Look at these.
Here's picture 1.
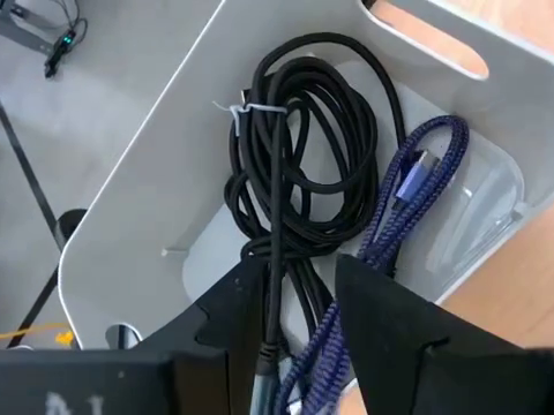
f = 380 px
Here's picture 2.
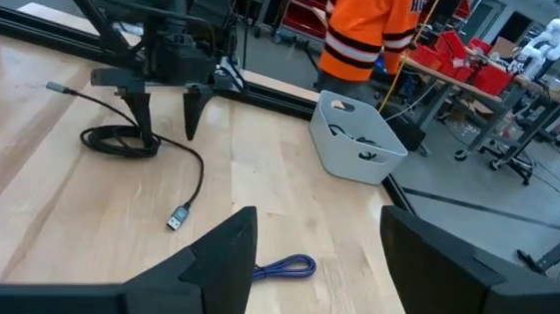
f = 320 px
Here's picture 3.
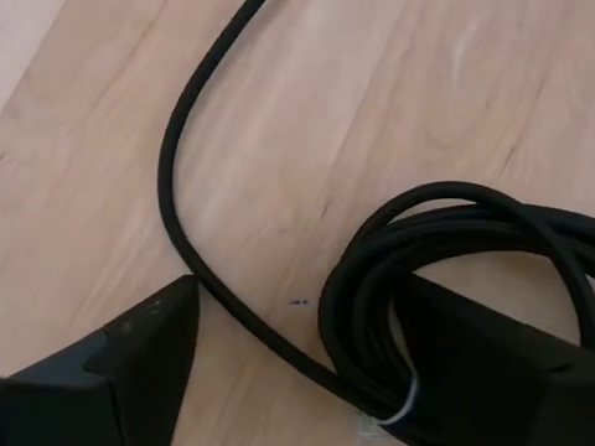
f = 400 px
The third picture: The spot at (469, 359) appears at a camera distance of 0.08 metres.
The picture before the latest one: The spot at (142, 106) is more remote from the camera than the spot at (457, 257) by 0.34 metres.
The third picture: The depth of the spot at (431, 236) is 0.10 metres.
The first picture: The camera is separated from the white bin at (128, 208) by 0.18 metres.
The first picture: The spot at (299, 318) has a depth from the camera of 0.19 metres.
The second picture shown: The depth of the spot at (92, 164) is 0.39 metres.
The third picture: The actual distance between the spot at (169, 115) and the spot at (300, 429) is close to 0.10 metres.
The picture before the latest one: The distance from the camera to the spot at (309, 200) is 0.49 metres.
